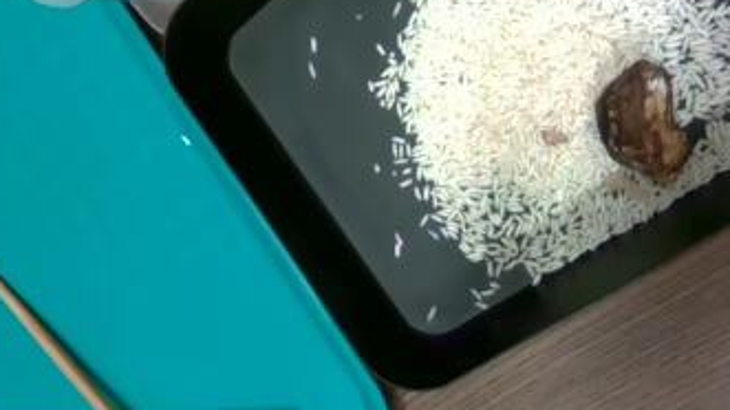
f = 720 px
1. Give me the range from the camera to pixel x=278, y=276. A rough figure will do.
33 centimetres
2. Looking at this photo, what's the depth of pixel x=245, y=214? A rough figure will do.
33 centimetres
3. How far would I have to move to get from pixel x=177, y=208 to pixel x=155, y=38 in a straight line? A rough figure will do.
8 centimetres
